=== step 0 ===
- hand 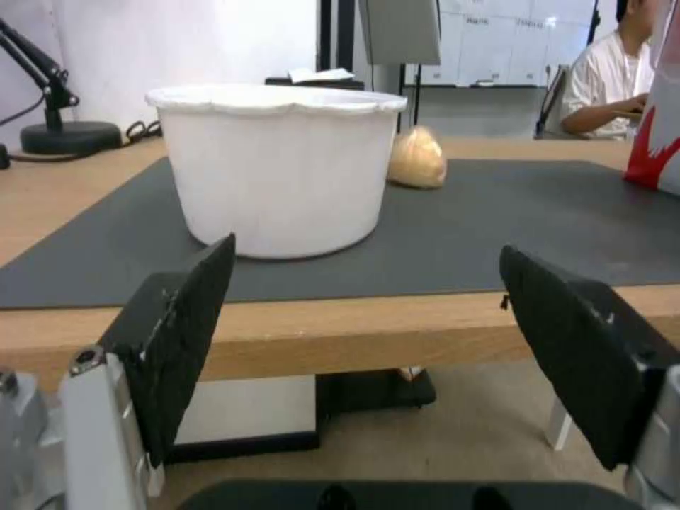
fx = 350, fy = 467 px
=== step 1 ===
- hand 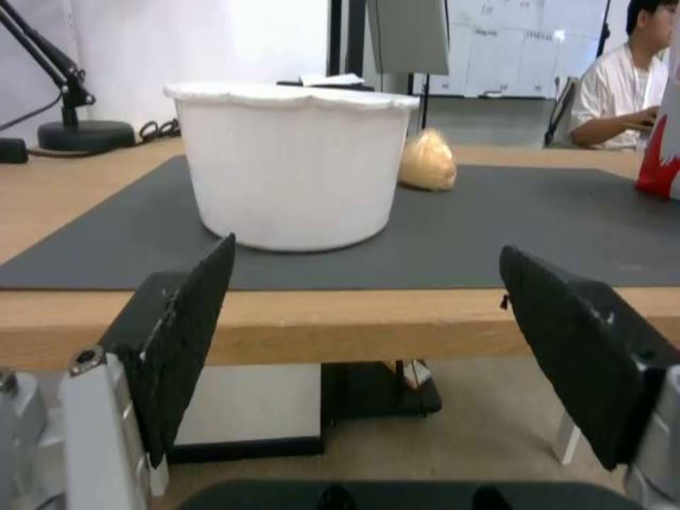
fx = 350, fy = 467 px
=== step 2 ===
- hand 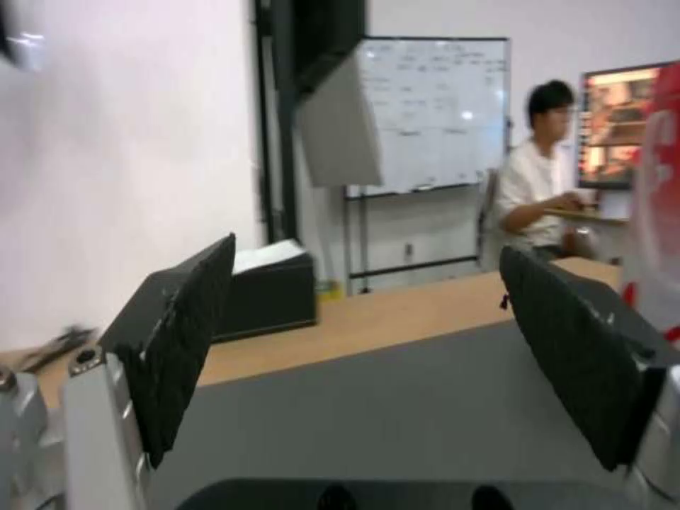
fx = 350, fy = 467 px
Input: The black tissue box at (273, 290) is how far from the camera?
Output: 24.2 inches
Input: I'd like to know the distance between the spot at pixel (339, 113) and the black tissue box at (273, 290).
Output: 49.9 inches
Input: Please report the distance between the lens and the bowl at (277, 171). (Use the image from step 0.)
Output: 10.5 inches
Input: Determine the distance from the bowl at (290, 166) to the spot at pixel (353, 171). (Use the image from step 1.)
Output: 2.1 inches
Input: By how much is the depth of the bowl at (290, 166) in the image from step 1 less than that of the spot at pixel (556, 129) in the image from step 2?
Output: 67.0 inches
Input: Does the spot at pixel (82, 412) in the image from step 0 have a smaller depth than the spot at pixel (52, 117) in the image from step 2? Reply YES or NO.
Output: YES
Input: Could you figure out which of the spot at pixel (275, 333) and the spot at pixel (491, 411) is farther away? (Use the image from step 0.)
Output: The spot at pixel (491, 411)
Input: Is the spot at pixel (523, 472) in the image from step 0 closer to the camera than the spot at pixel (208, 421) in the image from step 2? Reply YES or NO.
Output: NO
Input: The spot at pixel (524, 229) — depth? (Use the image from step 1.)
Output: 15.1 inches
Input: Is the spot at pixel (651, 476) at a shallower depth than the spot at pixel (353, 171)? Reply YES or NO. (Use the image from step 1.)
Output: YES
